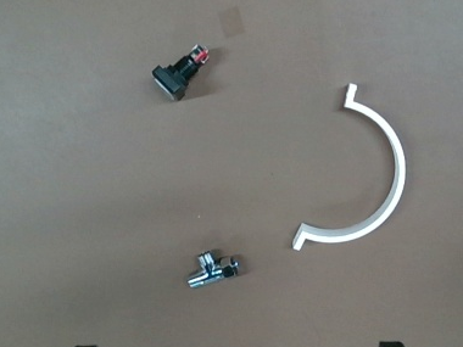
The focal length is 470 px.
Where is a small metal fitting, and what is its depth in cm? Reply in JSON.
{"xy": [212, 270], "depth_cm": 54.2}
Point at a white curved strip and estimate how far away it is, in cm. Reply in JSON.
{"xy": [307, 231], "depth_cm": 53.1}
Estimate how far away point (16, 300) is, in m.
0.579
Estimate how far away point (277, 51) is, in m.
0.513
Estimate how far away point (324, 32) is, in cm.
50.7
